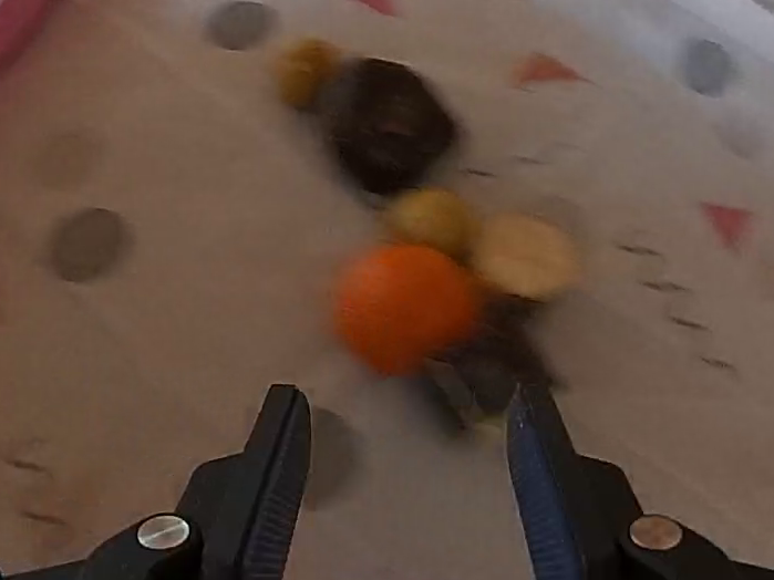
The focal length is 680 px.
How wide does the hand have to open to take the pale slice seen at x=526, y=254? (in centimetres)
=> 3.6 centimeters
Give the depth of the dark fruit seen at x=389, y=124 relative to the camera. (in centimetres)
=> 23.5 centimeters
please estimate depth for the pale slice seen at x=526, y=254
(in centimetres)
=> 21.4 centimeters
